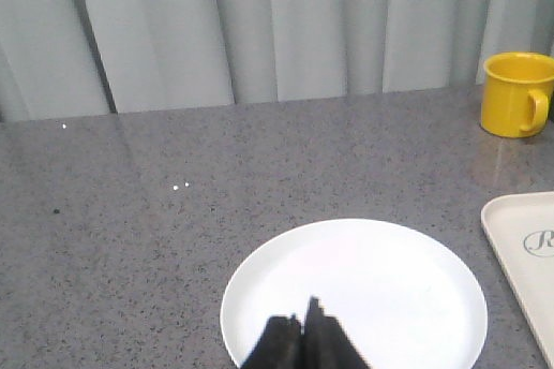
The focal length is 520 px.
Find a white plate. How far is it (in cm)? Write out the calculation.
Location: (405, 299)
Edges: (233, 274), (485, 337)
Size in pixels = √((485 - 233)² + (337 - 274)²) = 260 px
True size ≈ 18.6 cm
Distance = focal length × true size / size in pixels = 520 × 18.6 / 260 = 37.2 cm
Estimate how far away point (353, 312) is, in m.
0.391
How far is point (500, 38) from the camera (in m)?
0.632
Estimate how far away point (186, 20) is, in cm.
61.4
